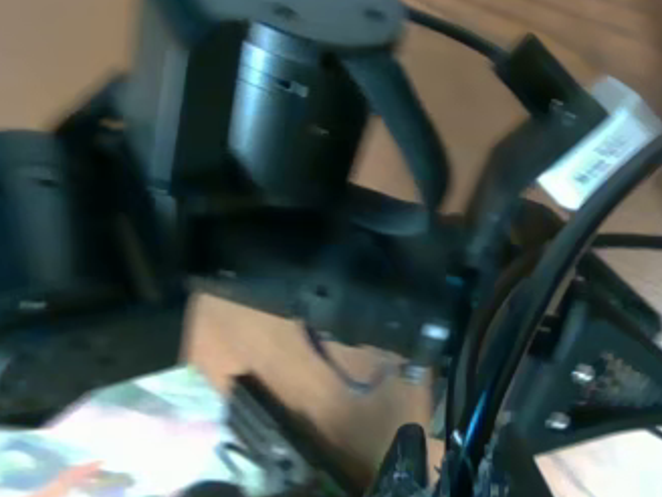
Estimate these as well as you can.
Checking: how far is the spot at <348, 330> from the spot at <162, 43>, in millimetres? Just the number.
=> 110
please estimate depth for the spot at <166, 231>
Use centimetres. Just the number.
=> 20.3
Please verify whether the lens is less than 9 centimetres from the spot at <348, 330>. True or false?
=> false
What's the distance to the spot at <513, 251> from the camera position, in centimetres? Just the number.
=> 22.9
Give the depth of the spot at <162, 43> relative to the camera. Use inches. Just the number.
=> 6.8
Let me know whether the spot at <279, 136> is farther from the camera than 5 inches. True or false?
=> true
